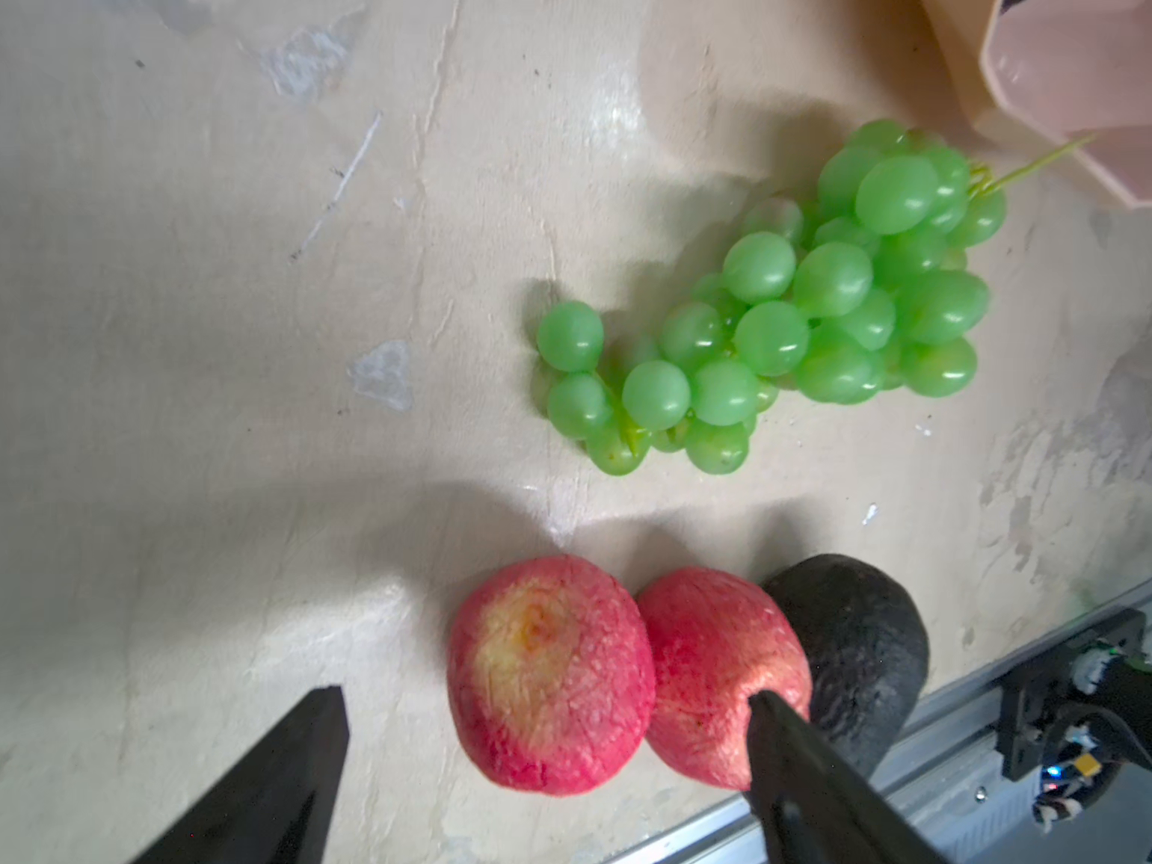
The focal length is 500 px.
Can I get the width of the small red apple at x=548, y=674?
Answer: 1.9 inches
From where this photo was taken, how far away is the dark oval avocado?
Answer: 6.7 inches
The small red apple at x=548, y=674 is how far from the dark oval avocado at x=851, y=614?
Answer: 4.7 inches
